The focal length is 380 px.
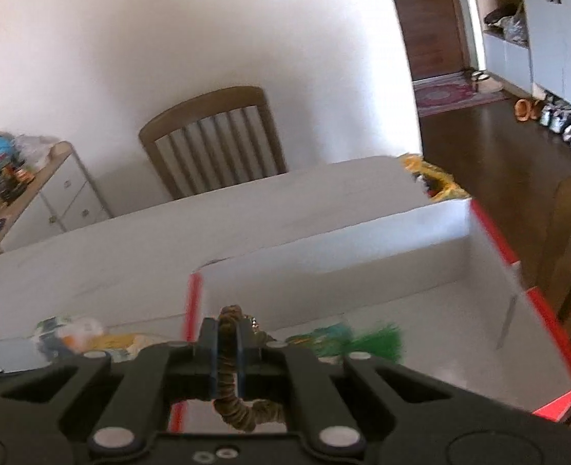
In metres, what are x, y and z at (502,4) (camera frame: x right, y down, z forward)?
(1.752, -1.715, 2.209)

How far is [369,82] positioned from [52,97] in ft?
3.809

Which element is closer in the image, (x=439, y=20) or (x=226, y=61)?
(x=226, y=61)

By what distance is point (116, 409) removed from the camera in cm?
6.0

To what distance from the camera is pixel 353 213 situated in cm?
54.5

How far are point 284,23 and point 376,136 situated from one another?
0.535m

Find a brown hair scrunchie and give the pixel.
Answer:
[236, 412]

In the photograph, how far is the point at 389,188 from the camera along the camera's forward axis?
0.569 m

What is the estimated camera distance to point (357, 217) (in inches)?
21.15

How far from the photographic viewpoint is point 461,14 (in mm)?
2417

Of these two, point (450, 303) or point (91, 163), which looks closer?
point (450, 303)

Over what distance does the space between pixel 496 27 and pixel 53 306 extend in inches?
120.48

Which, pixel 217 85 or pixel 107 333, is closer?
pixel 107 333

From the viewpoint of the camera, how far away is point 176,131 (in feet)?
4.072

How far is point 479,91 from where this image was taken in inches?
95.53

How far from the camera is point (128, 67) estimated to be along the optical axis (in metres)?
1.146

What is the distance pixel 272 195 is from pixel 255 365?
553 mm

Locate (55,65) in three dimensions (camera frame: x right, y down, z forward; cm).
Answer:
(-79.9, -61.0, 109.3)
